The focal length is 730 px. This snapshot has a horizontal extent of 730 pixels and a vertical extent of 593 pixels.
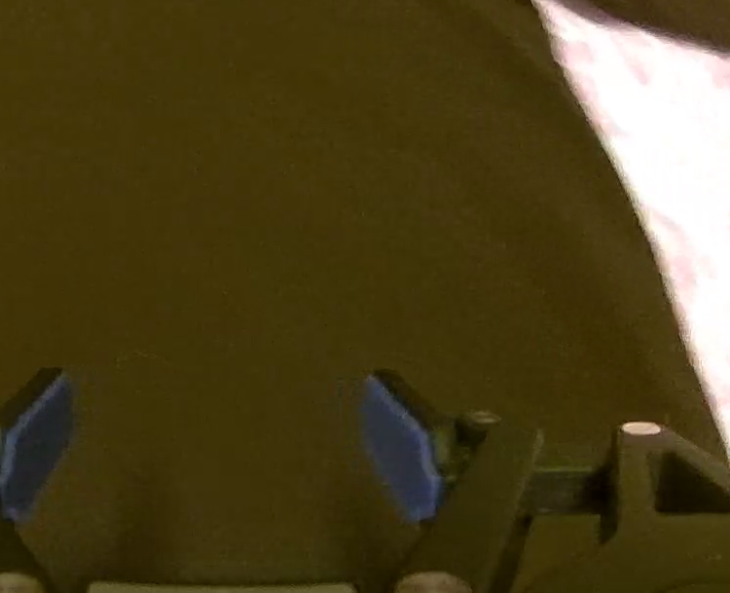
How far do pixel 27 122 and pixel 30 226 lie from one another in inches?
1.72

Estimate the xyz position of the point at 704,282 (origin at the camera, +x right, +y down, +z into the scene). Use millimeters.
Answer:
(154, -3, 305)

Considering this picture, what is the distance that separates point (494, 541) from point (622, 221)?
0.250 metres

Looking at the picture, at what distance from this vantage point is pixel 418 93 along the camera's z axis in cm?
29.1

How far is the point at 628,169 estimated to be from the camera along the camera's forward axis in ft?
1.018

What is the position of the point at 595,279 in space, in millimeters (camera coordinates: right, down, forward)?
(95, -5, 290)

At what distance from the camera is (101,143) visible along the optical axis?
10.14 inches

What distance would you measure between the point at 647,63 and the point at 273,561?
28.0 cm

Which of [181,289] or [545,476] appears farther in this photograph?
[181,289]

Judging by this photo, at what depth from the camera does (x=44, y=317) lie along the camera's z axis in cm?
23.8

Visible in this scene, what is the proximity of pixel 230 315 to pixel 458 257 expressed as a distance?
89 mm

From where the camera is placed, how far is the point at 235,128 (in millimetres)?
271

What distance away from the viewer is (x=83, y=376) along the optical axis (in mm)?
236

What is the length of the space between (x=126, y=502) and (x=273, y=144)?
14.2cm

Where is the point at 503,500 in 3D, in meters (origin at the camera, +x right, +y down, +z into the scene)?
(0.018, 0.025, 0.087)

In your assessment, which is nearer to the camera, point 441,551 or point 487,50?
point 441,551

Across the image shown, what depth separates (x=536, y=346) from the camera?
0.906ft

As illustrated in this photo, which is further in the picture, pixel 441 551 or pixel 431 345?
pixel 431 345

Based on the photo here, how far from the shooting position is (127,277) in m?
0.247

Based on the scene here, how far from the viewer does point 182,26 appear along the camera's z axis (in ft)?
0.910

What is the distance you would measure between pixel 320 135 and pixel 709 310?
0.613 ft
